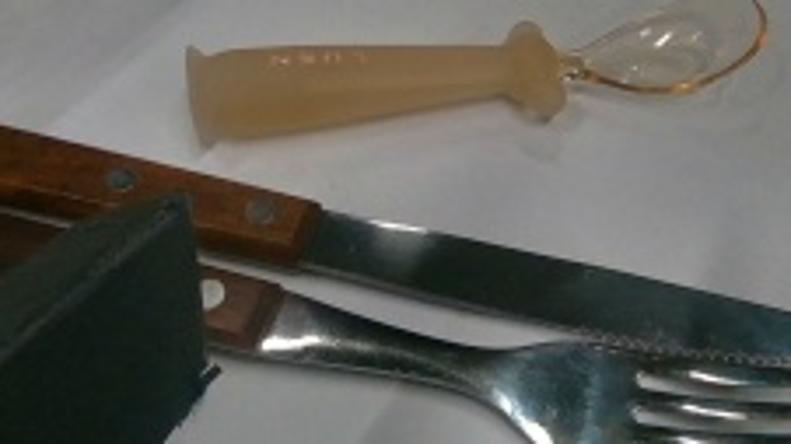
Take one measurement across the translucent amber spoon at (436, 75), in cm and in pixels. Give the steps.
Physical size ≈ 13.9 cm
Endpoints: (190, 103), (764, 40)
Size in pixels = √((764 − 190)² + (103 − 40)²) = 577 px
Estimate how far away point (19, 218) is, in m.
0.135
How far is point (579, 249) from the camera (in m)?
0.152
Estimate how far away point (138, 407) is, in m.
0.072
